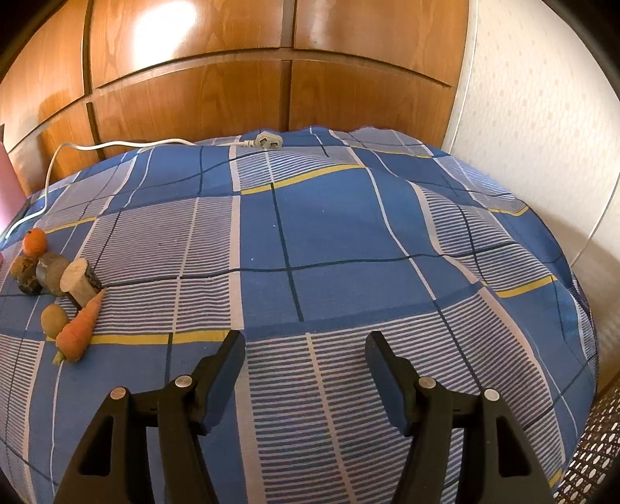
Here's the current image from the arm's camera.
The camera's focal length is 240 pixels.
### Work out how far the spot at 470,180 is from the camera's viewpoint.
about 32.7 cm

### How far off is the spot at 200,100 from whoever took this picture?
about 31.4 cm

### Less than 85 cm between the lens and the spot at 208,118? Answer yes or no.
yes

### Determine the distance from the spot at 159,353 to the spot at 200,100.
about 41.8 cm

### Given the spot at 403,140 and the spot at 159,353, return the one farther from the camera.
the spot at 403,140

